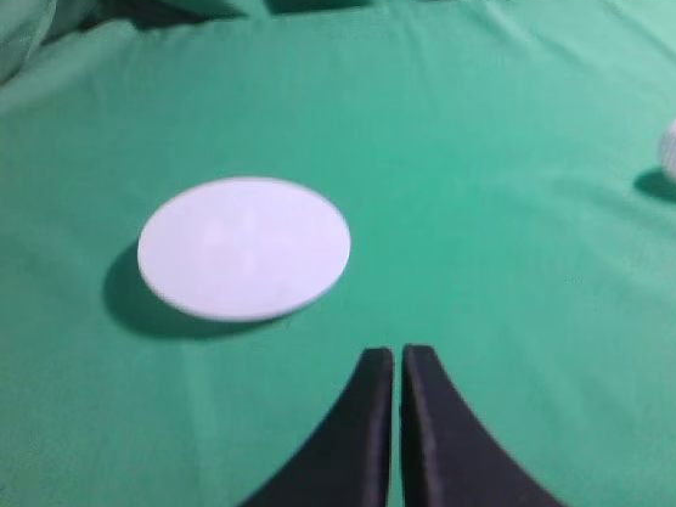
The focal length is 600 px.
Q1. What's the lateral misalignment of the green table cloth at column 479, row 133 relative to the jaws?
A1. Just about 6.3 centimetres to the right.

Q2. Left or right: which way must the jaws travel to line up with the round white plate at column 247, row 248?
A2. Left, that's it.

Q3. how far in front of the tool tip is the green table cloth at column 479, row 133, along the approach
A3. That'd be 34.2 centimetres.

Q4. Along the approach direction, how far must the gripper still advance to reach the round white plate?
A4. I'd say 21.3 centimetres.

